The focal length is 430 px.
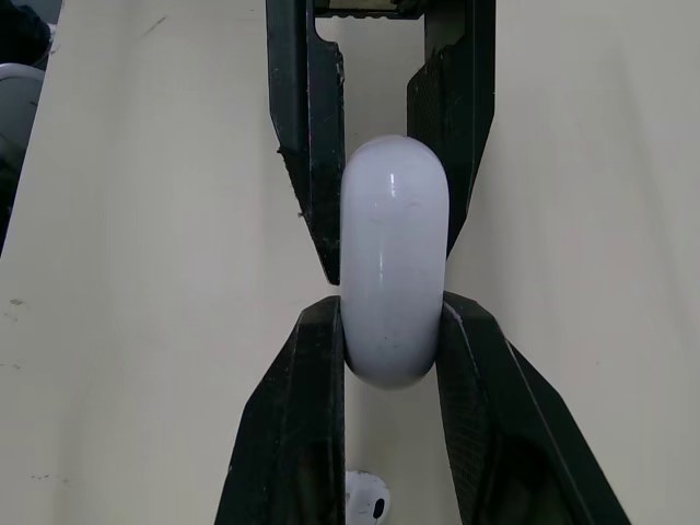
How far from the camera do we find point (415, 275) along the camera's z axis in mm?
78

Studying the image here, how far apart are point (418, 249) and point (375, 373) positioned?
25 millimetres

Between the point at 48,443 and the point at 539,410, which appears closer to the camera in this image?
the point at 539,410

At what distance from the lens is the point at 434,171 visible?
0.259ft

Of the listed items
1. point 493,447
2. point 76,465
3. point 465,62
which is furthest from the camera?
point 76,465

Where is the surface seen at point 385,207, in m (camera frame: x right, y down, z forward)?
(0.006, -0.010, 0.077)

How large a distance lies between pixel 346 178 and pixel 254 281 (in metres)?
0.099

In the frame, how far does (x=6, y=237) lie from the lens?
17.2cm

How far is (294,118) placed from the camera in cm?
9.1

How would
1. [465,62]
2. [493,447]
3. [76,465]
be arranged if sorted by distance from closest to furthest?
[493,447], [465,62], [76,465]

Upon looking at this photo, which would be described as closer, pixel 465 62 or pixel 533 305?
pixel 465 62

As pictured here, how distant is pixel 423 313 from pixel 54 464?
0.508 ft

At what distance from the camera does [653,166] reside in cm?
18.9

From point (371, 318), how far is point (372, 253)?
0.012 m

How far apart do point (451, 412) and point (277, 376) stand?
0.106 ft

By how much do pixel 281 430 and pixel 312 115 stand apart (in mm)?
63

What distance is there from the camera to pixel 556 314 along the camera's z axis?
0.173 meters

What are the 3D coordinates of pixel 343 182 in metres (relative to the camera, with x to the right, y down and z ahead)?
(-0.002, -0.015, 0.081)

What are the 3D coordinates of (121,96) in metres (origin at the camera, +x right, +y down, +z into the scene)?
(-0.102, -0.074, 0.189)

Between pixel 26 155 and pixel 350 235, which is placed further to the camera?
pixel 26 155

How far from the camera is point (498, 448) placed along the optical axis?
0.060m

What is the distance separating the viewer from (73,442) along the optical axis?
155mm

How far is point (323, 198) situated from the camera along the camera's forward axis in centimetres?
9.4
